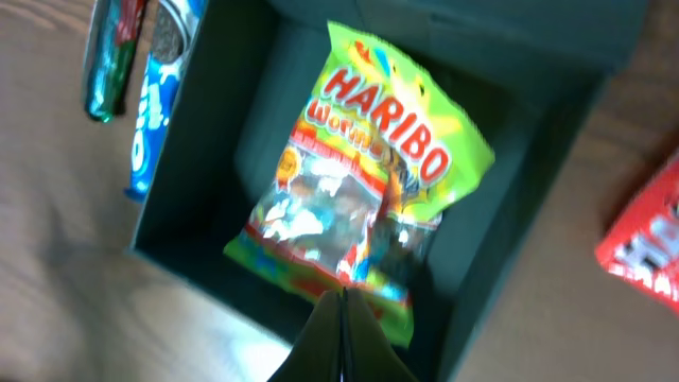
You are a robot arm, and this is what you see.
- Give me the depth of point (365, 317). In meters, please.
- About 0.074 meters.
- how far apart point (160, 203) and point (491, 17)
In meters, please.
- About 0.211 meters.
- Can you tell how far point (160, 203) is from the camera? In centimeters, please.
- About 21.9 centimeters.
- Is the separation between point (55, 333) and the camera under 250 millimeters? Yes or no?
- No.
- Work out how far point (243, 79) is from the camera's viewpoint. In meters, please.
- About 0.243 meters.
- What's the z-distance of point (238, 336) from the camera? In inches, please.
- About 11.3 inches.
